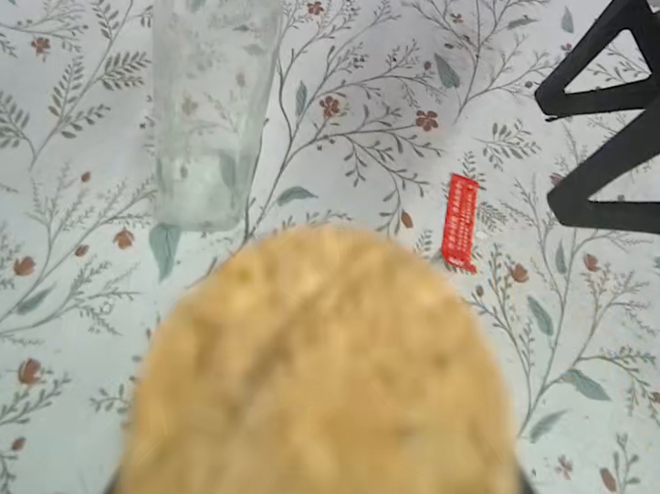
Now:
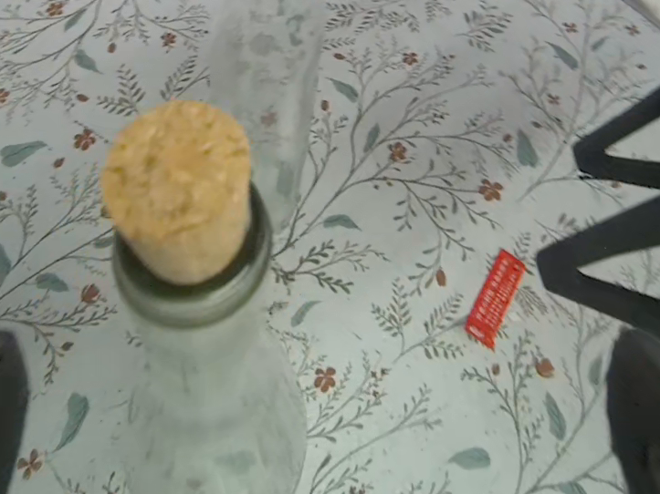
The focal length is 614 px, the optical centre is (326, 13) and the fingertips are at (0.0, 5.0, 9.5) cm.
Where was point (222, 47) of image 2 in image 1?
[168, 29]
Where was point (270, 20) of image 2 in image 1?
out of view
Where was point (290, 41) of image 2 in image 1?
[258, 2]
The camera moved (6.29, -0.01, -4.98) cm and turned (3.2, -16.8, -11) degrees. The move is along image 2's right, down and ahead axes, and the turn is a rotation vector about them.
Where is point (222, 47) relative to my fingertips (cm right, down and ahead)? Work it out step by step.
Same point in image 1: (168, 29)
Lens distortion: small
Without the rotation = (168, 29) rotated by (-3.2, 16.8, 11) degrees = (347, 50)
Parallax in x = 347 - 222 = 125 px
Pixels from centre = 347 - 326 = 21 px
Depth = (focal length * move right - pixels from centre * move ahead) / parallax = (614 * 6.29 - 21 * (-4.98)) / 125 = (3862.06 - (-104.58)) / 125 = 3966.64 / 125 = 31.7 cm
Right of the camera = (x - centre x) * depth / focal length = (222 - 326) * 31.7 / 614 = -5.4 cm
Down from the camera = (y - centre y) * depth / focal length = (47 - 13) * 31.7 / 614 = 1.8 cm
Offset = (right, down, depth) - fingertips = (-5.4, 1.8, 31.7) - (0.0, 5.0, 9.5) = (-5.4, -3.2, 22.2) cm
Between the fingers? no
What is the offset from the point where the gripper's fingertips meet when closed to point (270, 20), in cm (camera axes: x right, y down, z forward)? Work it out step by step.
Same point in image 1: out of view, so can't triangulate
Depth by eye: about 30.0 cm
Right of the camera = (x - centre x) * depth / focal length = (270 - 326) * 30.0 / 614 = -2.7 cm
Down from the camera = (y - centre y) * depth / focal length = (20 - 13) * 30.0 / 614 = 0.3 cm
Offset = (right, down, depth) - fingertips = (-2.7, 0.3, 30.0) - (0.0, 5.0, 9.5) = (-2.7, -4.7, 20.5) cm
Between the fingers? no
